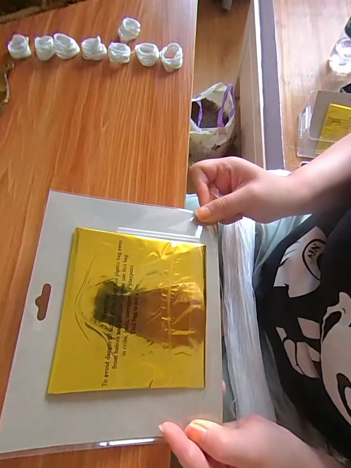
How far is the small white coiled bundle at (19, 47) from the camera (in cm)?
32.3
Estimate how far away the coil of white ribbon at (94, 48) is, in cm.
31.9
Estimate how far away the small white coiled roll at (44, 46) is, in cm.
32.2
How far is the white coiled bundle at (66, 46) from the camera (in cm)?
32.1
